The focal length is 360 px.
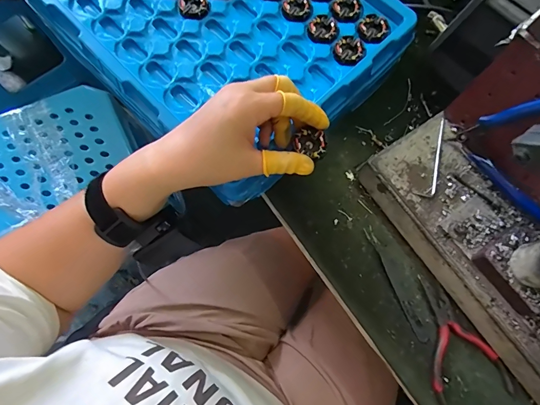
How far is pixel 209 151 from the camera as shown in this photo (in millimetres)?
275

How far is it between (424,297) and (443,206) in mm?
94

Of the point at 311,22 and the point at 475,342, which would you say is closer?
the point at 475,342

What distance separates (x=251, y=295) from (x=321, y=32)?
351 mm

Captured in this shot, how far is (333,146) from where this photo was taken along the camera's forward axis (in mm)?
409

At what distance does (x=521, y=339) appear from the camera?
1.001ft

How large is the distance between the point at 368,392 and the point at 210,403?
282 mm

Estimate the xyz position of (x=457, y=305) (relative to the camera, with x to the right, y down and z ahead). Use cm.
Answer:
(18.1, 9.9, 34.7)

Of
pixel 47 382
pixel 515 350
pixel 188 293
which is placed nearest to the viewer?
pixel 47 382

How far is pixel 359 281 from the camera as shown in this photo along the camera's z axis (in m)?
0.37

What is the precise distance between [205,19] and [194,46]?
0.04 meters

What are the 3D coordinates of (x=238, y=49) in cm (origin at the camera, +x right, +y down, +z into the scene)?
(-3.3, -15.9, 37.4)

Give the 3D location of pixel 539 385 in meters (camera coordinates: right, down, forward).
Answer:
(0.230, 0.156, 0.308)

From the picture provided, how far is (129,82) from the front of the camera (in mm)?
341

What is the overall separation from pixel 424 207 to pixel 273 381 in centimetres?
29.8

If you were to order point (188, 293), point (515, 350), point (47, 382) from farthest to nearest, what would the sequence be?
point (188, 293) → point (515, 350) → point (47, 382)

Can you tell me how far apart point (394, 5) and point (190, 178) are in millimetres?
283

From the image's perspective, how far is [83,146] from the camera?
719 mm

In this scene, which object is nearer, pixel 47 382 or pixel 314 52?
pixel 47 382

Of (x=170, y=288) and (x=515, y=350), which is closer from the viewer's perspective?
(x=515, y=350)

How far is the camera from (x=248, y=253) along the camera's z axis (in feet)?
1.79

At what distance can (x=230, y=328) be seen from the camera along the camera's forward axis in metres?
0.47

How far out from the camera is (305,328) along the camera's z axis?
53.7 cm
